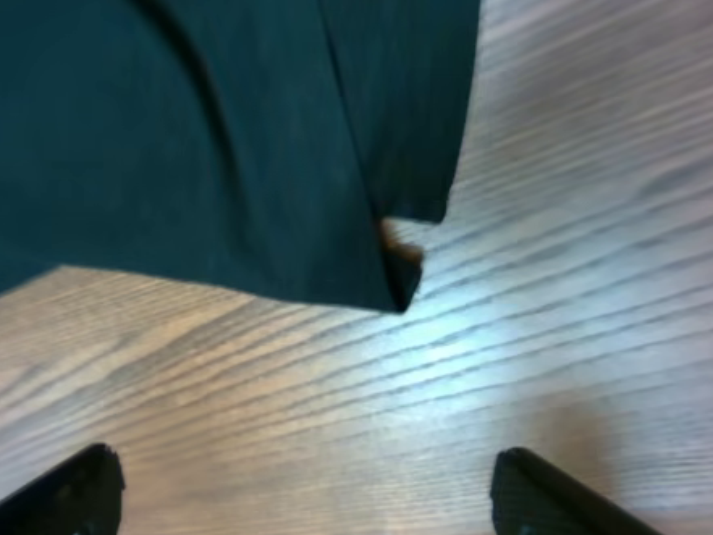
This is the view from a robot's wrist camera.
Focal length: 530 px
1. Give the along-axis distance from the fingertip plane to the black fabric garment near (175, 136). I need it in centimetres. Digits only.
13.0
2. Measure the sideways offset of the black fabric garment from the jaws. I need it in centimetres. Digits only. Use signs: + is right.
-5.0
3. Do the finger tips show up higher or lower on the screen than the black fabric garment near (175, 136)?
lower
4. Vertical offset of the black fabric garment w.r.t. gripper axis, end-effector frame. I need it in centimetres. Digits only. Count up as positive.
3.9
